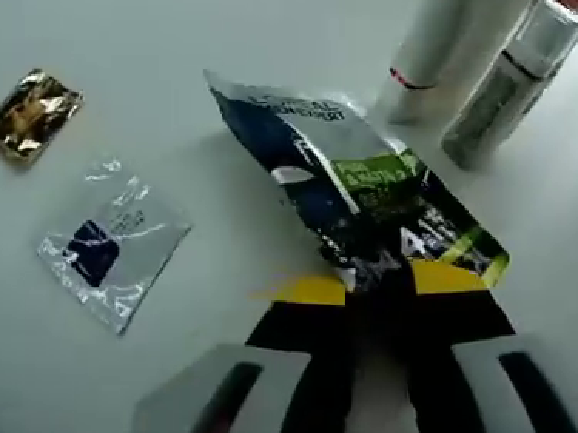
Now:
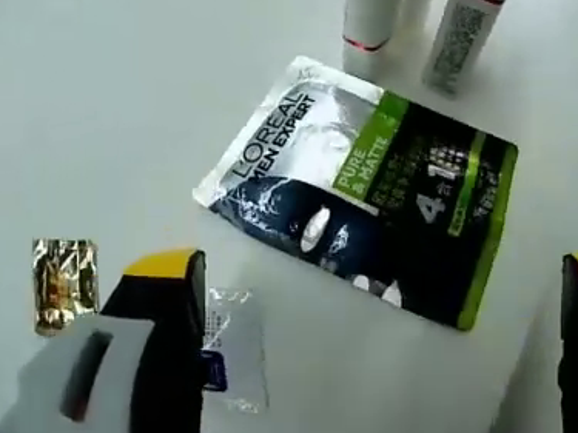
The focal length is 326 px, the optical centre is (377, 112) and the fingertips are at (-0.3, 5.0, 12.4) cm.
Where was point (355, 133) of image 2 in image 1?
[365, 154]
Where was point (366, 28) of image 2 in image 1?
[413, 64]
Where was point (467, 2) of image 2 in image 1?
[506, 69]
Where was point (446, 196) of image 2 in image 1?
[429, 246]
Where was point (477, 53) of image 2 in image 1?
[501, 132]
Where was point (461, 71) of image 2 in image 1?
[480, 143]
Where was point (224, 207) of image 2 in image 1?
[227, 105]
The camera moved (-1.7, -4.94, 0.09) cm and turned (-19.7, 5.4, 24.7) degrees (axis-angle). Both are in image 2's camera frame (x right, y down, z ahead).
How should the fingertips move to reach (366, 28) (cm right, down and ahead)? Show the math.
Match in image 1: (413, 64)
Lens distortion: small
Corrected for the turn = (413, 64) rotated by (19.7, -5.4, -24.7) degrees = (333, -64)
Parallax in y = -64 − 28 = -92 px
Pixels from centre = -64 − 112 = -176 px
Depth = (focal length × move down − pixels from centre × move ahead) / parallax = (326 × (-4.94) − (-176) × 0.09) / (-92) = (-1610.44 − (-15.84)) / (-92) = -1594.6 / (-92) = 17.3 cm
Right of the camera = (x − centre x) × depth / focal length = (366 − 377) × 17.3 / 326 = -0.6 cm
Down from the camera = (y − centre y) × depth / focal length = (28 − 112) × 17.3 / 326 = -4.5 cm
From the fingertips = (right, down, depth) − fingertips = (-0.6, -4.5, 17.3) − (-0.3, 5.0, 12.4) = (-0.3, -9.5, 4.9) cm
If I closed now, would that point be between the fingertips? no
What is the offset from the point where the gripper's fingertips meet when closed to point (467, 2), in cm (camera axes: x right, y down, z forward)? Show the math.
Match in image 1: (506, 69)
Lens distortion: small
Corrected for the turn = (506, 69) rotated by (19.7, -5.4, -24.7) degrees = (429, -101)
Parallax in y = -101 − 2 = -103 px
Pixels from centre = -101 − 112 = -213 px
Depth = (focal length × move down − pixels from centre × move ahead) / parallax = (326 × (-4.94) − (-213) × 0.09) / (-103) = (-1610.44 − (-19.17)) / (-103) = -1591.27 / (-103) = 15.4 cm
Right of the camera ≈ 4.6 cm
Down from the camera ≈ -5.6 cm
From the fingertips = (right, down, depth) − fingertips = (4.6, -5.6, 15.4) − (-0.3, 5.0, 12.4) = (4.9, -10.6, 3.0) cm
If I closed now, would that point be between the fingertips? no
